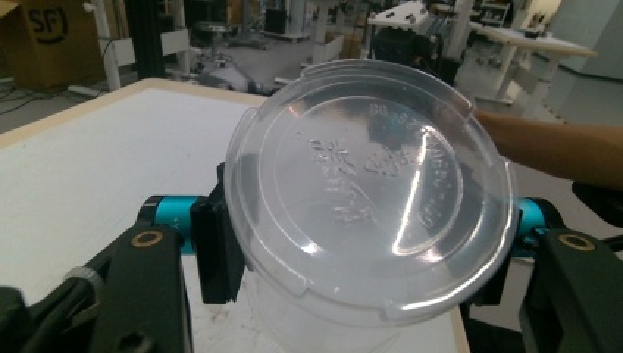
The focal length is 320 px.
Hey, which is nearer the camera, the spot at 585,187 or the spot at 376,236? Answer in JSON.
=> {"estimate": "spot at 376,236"}
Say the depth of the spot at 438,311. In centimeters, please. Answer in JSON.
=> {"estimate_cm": 7.0}
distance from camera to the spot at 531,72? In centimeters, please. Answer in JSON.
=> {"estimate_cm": 252.7}
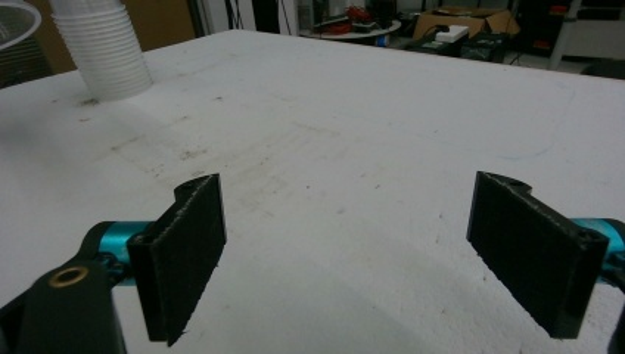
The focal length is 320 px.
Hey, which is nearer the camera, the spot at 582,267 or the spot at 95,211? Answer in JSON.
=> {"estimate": "spot at 582,267"}
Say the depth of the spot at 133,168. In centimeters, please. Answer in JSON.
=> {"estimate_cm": 24.1}
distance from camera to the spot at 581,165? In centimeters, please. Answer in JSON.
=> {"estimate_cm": 20.4}
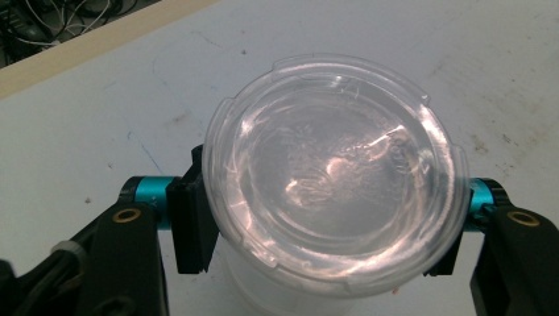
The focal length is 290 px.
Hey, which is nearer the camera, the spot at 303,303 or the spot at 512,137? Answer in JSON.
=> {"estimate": "spot at 303,303"}
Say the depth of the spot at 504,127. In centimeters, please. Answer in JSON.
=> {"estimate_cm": 28.1}
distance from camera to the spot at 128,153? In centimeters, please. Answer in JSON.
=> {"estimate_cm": 25.6}
